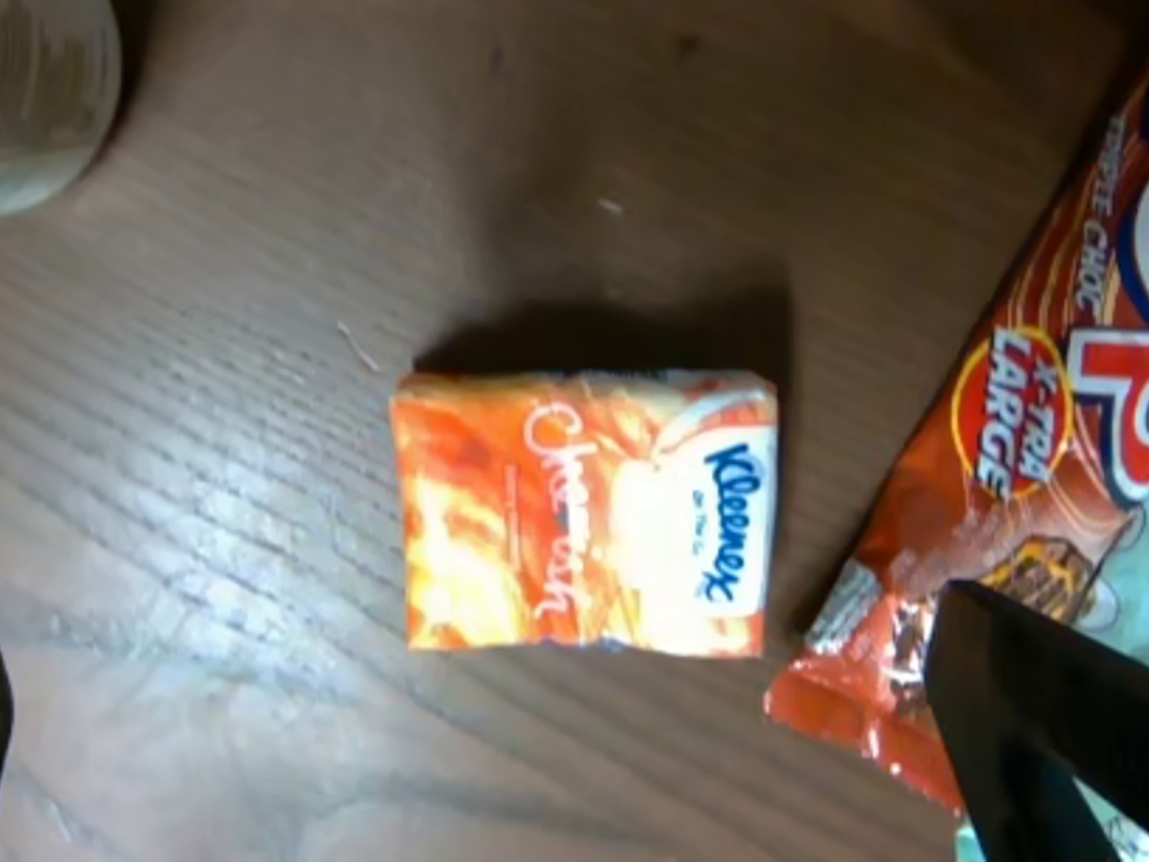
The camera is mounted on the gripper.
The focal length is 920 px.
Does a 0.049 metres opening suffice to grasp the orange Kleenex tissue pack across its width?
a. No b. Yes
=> a
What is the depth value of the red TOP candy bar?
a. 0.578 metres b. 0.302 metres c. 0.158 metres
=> c
